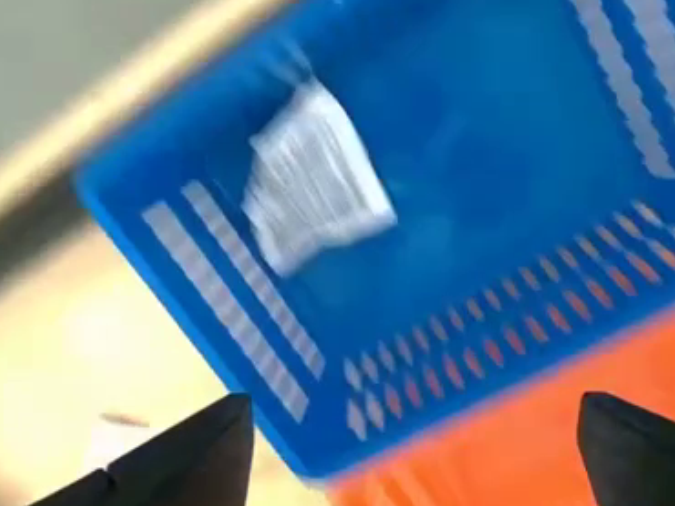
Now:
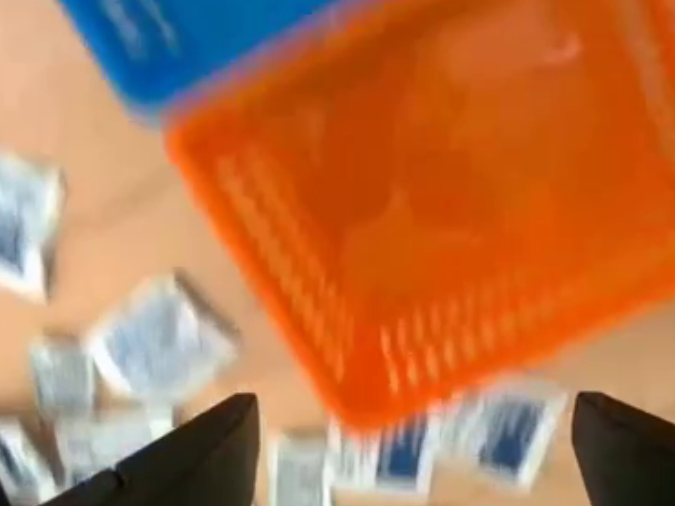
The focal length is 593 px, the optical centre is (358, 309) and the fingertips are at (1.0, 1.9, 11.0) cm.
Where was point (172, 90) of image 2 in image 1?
[335, 469]
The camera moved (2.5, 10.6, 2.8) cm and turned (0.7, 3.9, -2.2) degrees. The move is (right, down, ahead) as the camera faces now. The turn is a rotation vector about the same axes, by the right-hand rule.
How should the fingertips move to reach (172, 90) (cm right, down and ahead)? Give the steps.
Match in image 1: (335, 469)
Lens distortion: small
Corrected for the turn = (335, 469) rotated by (-0.7, -3.9, 2.2) degrees = (288, 476)
Shift in y = 476 - 90 = 386 px
Pixels from centre = 476 - 309 = 167 px
Depth = (focal length · move down - pixels from centre · move ahead) / shift = (593 · 10.6 - 167 · 2.8) / 386 = (6285.8 - 467.6) / 386 = 5818.2 / 386 = 15.1 cm
Right of the camera = (x - centre x) · depth / focal length = (172 - 358) · 15.1 / 593 = -4.7 cm
Down from the camera = (y - centre y) · depth / focal length = (90 - 309) · 15.1 / 593 = -5.6 cm
From the fingertips = (right, down, depth) - fingertips = (-4.7, -5.6, 15.1) - (1.0, 1.9, 11.0) = (-5.7, -7.5, 4.1) cm
Between the fingers? no
